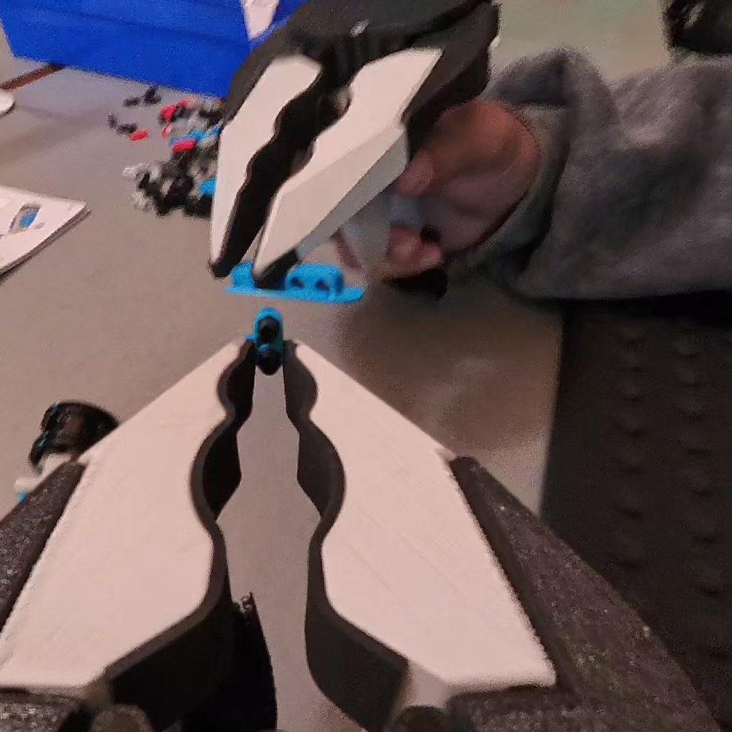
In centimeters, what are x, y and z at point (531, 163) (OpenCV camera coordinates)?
(7.2, -9.2, 29.2)

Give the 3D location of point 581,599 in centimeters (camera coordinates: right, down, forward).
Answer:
(2.6, 2.9, 7.6)

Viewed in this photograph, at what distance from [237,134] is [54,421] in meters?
0.121

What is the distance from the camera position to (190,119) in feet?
1.609

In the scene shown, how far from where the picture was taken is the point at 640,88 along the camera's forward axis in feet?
1.040

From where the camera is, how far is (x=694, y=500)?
0.758 feet

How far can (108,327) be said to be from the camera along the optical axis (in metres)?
0.286

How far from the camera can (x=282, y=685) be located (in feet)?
0.568

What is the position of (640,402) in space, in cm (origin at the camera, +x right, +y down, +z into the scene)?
(11.3, 1.7, 27.0)

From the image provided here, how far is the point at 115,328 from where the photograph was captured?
287 mm

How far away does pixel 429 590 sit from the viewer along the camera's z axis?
0.074 m

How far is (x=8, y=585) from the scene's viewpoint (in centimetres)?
6.6

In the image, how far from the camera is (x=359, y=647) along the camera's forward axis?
2.66 inches
